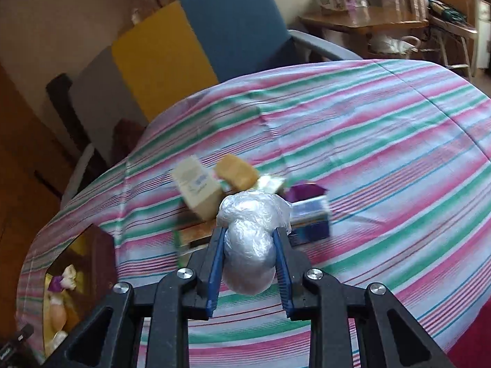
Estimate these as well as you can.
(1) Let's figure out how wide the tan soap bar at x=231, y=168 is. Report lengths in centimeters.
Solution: 3.6 cm
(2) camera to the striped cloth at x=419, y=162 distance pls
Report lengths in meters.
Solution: 0.231 m
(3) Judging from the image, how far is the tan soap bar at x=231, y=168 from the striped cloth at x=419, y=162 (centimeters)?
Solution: 27.2 cm
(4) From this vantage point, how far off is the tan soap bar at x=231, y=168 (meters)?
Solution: 0.279 m
